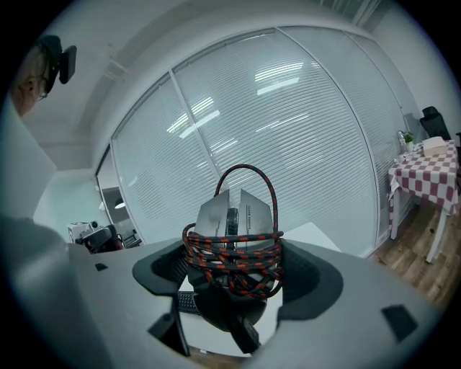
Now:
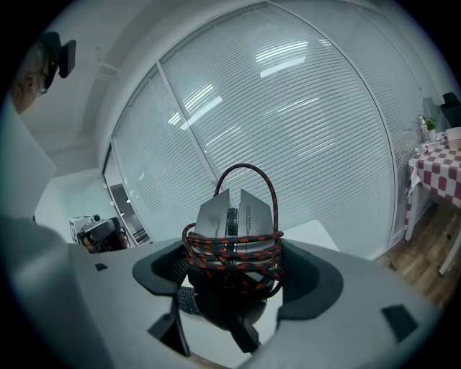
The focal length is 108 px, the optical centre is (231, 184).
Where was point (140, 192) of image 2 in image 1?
[137, 195]
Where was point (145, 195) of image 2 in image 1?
[144, 200]
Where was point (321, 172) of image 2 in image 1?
[313, 182]
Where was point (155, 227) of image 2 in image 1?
[152, 234]
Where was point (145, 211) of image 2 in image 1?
[143, 217]
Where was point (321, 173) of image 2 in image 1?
[313, 183]
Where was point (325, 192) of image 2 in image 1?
[316, 198]
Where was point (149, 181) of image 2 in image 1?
[151, 186]
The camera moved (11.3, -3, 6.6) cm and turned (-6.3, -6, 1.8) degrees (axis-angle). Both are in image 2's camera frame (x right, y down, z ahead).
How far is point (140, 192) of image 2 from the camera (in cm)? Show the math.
Match in image 1: (137, 195)
Lens distortion: too large to triangulate
Estimated depth ~ 91.9 cm
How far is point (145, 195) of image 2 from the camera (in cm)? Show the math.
Match in image 1: (144, 200)
Lens distortion: too large to triangulate
Estimated depth ~ 90.2 cm
